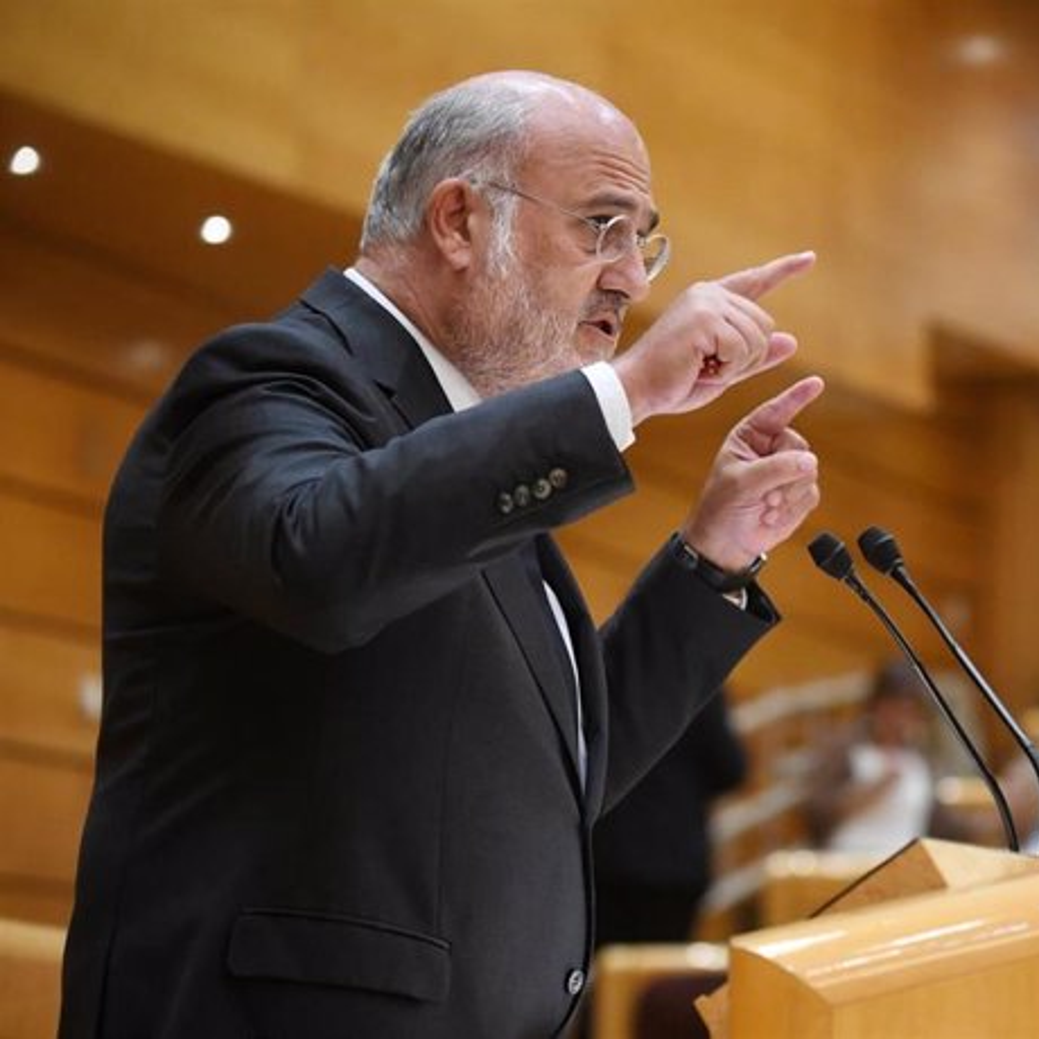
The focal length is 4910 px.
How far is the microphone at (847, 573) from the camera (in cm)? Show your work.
Edges: (814, 536), (1020, 844)
Actual size across the view ≈ 23.3 cm
Size in pixels = √((1020 − 814)² + (844 − 536)²) = 371 px
Depth = focal length × actual size ÷ size in pixels = 4910 × 23.3 ÷ 371 = 308.4 cm
